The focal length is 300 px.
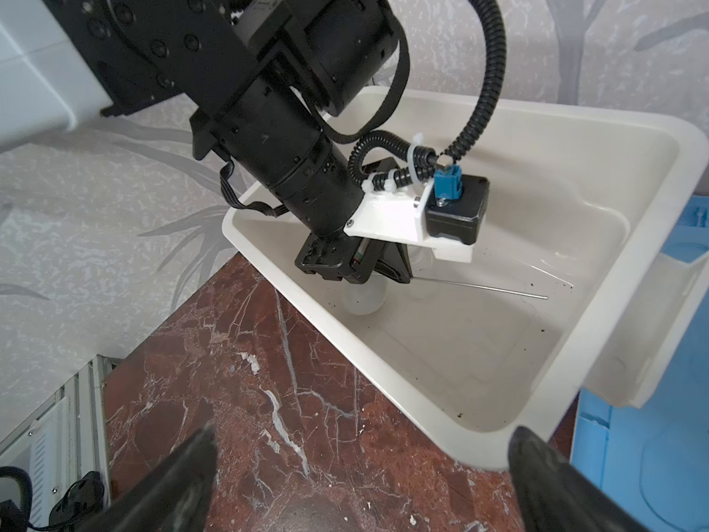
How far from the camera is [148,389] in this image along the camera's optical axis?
1.559 ft

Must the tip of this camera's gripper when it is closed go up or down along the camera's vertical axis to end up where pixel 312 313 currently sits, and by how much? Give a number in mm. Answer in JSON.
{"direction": "up", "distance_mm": 20}

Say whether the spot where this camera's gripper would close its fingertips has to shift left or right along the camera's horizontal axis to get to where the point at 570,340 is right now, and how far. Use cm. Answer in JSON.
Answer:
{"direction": "right", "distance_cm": 10.4}

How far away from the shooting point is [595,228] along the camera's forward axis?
0.848 ft

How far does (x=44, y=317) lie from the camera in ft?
1.640

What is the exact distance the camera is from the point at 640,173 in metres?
0.207

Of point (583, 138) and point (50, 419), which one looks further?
point (50, 419)

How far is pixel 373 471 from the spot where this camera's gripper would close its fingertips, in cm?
24.9

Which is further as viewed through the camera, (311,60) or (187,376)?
(187,376)

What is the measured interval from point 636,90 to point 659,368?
334mm

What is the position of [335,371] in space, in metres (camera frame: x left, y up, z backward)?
(0.023, -0.122, -0.372)

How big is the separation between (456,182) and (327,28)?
0.370 feet

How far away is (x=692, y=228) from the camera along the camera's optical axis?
0.982 ft

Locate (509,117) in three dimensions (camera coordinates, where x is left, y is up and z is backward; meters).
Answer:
(-0.131, 0.118, -0.252)

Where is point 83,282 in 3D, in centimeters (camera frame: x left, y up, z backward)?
(45.7, -2.6, -51.1)

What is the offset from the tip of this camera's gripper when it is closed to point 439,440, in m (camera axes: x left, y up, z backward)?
(-0.040, -0.026, -0.048)

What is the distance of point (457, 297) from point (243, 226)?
25.8cm

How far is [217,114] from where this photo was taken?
161 millimetres

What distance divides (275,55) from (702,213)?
0.424 metres

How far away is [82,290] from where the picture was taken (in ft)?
1.689

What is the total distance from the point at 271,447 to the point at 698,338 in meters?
0.428

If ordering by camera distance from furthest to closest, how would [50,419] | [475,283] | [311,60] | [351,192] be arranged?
[50,419]
[475,283]
[351,192]
[311,60]

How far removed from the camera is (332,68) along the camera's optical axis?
0.183 meters

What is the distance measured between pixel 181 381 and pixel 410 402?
431mm

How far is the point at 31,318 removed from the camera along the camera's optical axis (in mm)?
489

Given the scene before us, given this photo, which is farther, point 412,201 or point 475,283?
point 475,283

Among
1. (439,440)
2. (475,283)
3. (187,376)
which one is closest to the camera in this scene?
(439,440)
